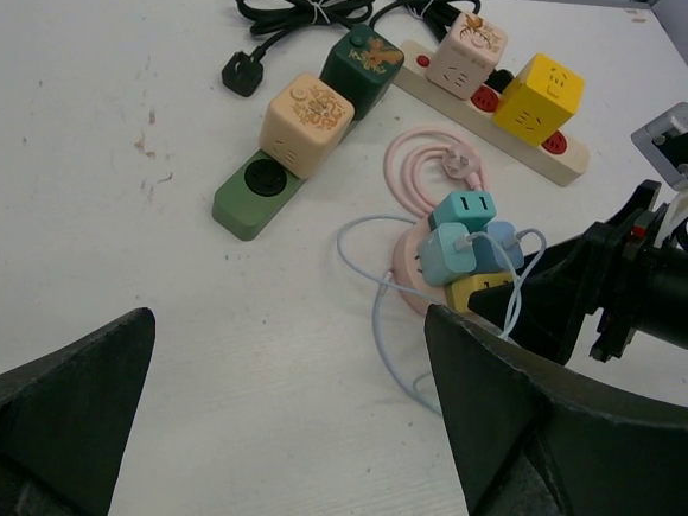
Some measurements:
Suppose the yellow cube at column 539, row 101 is centered in the frame; which way should the camera turn to center the dark green cube at column 362, row 64 instead, left or right? -> left
To widen the gap between the yellow cube at column 539, row 101 and the dark green cube at column 362, row 64 by nudging only the dark green cube at column 362, row 64, which side of the dark green cube at column 362, row 64 do you touch, right or left, in the camera's view? -> right
